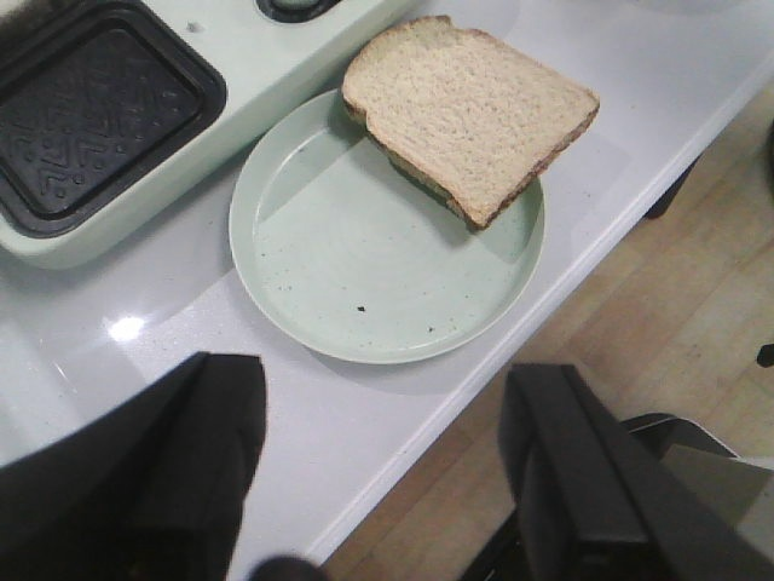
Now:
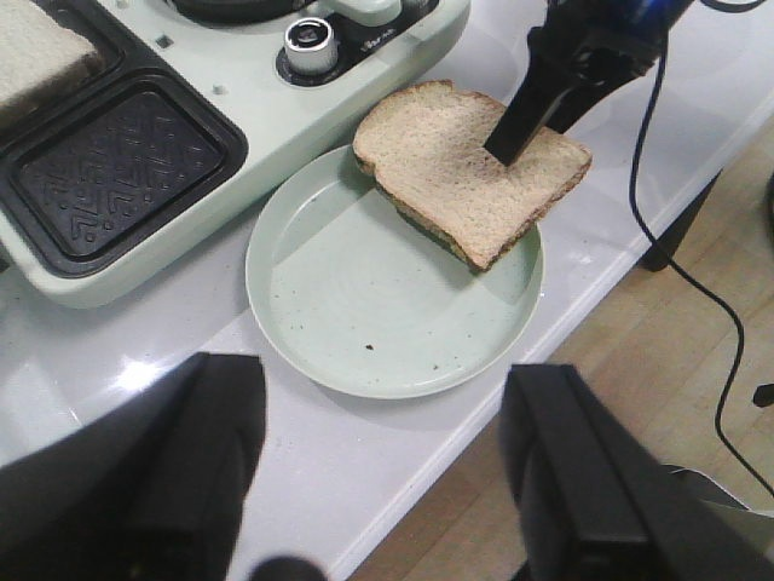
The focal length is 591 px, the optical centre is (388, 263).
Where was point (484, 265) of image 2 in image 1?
[482, 222]
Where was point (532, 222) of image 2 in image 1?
[535, 175]
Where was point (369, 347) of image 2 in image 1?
[361, 309]
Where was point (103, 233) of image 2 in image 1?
[74, 187]
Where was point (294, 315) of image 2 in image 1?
[282, 274]
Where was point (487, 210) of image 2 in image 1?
[487, 162]
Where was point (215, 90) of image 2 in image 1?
[190, 27]
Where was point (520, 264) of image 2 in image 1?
[520, 220]
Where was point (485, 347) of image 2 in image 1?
[483, 308]
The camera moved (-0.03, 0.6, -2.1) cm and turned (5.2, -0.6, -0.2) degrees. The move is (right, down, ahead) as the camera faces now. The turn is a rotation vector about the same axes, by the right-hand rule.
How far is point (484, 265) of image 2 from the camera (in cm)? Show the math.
Match in image 1: (482, 222)
Lens distortion: small
Corrected for the turn = (482, 222) rotated by (-5.2, 0.6, 0.2) degrees = (488, 276)
Shift in y = 276 − 265 = 11 px
Pixels from centre = 276 − 263 = 13 px
Depth = (focal length × move down − pixels from centre × move ahead) ÷ shift = (591 × 0.6 − 13 × (-2.1)) ÷ 11 = (354.6 − (-27.3)) ÷ 11 = 381.9 ÷ 11 = 34.7 cm
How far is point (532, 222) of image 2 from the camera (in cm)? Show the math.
Match in image 1: (535, 175)
Lens distortion: small
Corrected for the turn = (535, 175) rotated by (-5.2, 0.6, 0.2) degrees = (540, 230)
Shift in x = 540 − 532 = 8 px, too small to triangulate
Depth by eye ≈ 36.0 cm
